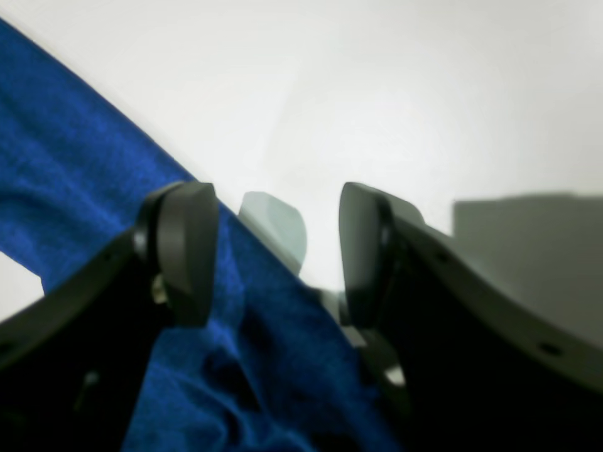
Prompt: Give an estimate of the distance between the surface at (595, 159) and the surface at (75, 154).
Response: About 8.2in

Prompt: How far do you reckon the surface at (333, 211) is from the surface at (132, 157)?
Response: About 3.9in

Prompt: How far is the surface at (132, 157) from me, looking through this camera?
Response: About 6.2in

Prompt: Depth estimate for the surface at (595, 159), please.
Response: About 3.8in

Prompt: Please report the distance between the lens and the surface at (454, 144).
Response: About 4.3in

Prompt: Say the depth of the surface at (333, 211).
Response: About 4.9in

Prompt: Camera-wise, the surface at (75, 154) or the surface at (543, 257), which is closer?
Response: The surface at (543, 257)

Prompt: Give the depth of the surface at (538, 31) relative to the camera.
Response: About 3.9in

